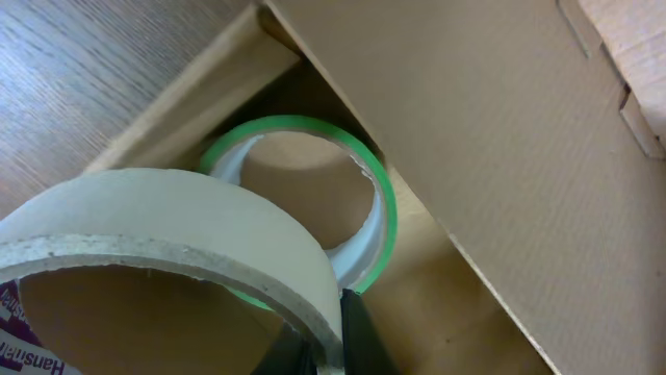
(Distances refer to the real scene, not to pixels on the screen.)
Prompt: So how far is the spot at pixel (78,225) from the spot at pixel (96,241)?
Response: That's roughly 0.005 metres.

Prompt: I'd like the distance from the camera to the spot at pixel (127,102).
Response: The spot at pixel (127,102) sits about 0.186 metres away.

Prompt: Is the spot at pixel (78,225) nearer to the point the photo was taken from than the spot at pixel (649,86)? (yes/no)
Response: Yes.

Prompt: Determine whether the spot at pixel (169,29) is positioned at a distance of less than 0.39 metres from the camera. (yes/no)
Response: Yes.

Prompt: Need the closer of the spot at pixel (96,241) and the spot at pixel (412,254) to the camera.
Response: The spot at pixel (96,241), by the look of it.

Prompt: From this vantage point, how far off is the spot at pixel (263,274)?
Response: Looks like 0.068 metres.

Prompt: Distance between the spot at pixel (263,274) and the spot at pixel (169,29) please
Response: I'd say 0.162 metres.

